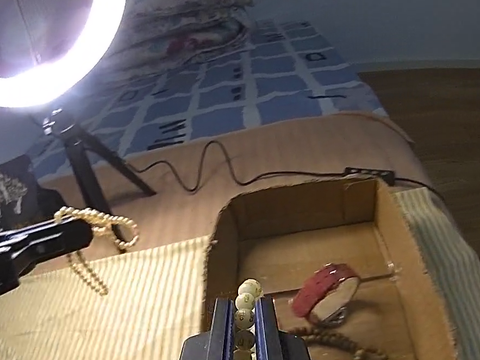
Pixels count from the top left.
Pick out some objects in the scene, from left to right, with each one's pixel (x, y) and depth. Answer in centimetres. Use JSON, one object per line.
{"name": "black tripod", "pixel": [77, 142], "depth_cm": 38.0}
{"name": "red strap watch", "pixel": [323, 299], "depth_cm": 24.9}

